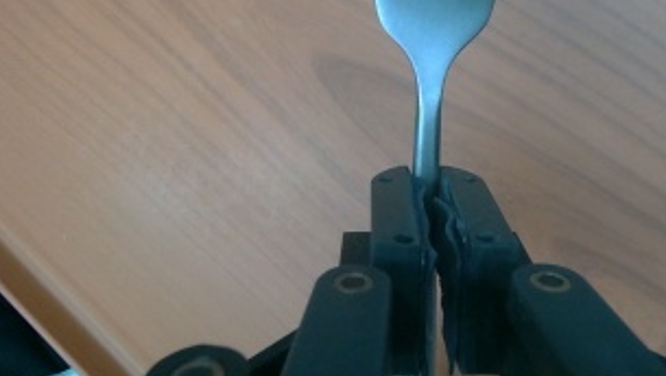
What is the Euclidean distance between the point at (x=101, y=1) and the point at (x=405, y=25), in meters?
Best guess: 0.154 m.
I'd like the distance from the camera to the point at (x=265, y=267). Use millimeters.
It's 178 mm away.
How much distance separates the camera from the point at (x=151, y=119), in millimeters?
The point at (x=151, y=119) sits about 192 mm away.
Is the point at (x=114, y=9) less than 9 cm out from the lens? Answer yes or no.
No.
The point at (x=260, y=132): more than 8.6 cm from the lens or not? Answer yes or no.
Yes.
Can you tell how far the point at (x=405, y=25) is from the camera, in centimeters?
The depth is 9.3 cm.
